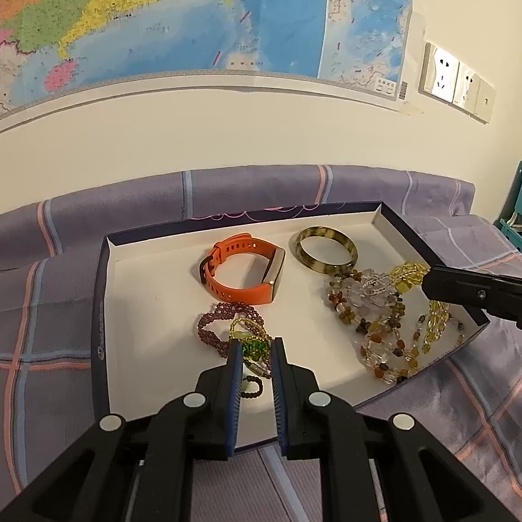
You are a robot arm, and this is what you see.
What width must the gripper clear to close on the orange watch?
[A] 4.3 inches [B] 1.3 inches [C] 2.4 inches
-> [C]
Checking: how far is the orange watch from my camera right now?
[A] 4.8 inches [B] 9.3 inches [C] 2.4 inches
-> [B]
